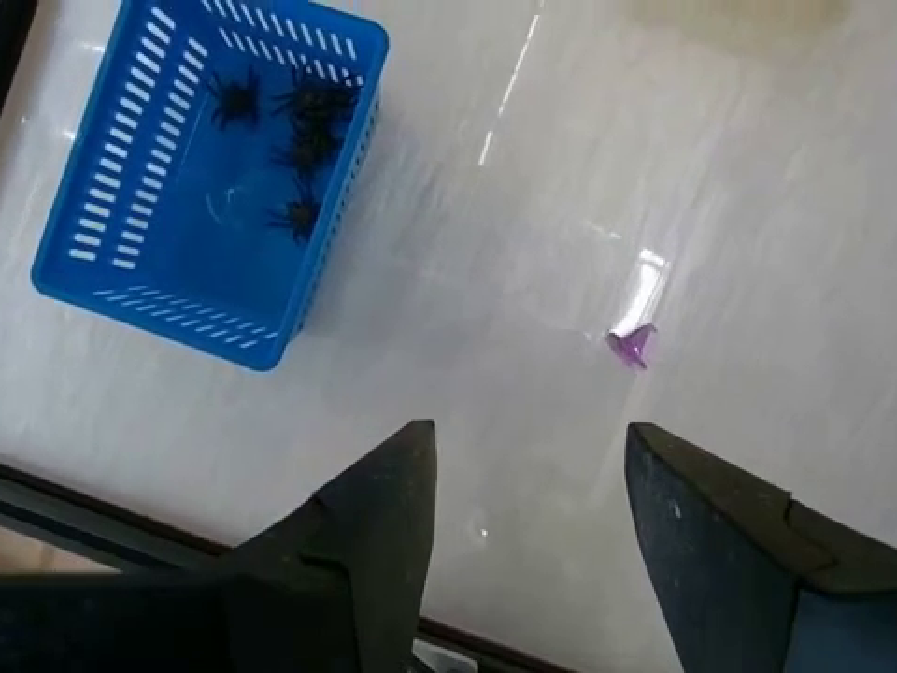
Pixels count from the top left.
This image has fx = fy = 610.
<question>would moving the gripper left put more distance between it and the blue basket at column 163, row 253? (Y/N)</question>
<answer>N</answer>
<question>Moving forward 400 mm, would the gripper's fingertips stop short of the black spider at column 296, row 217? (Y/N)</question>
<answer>N</answer>
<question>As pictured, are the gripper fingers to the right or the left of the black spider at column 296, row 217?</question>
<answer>right</answer>
